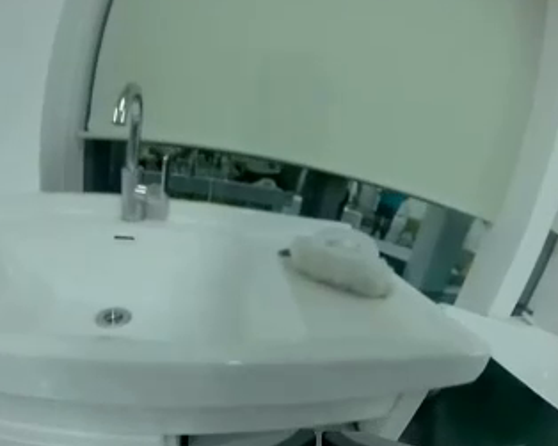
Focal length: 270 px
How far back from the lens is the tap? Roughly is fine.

Around 0.51 m.

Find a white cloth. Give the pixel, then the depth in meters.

(x=340, y=260), 0.41 m

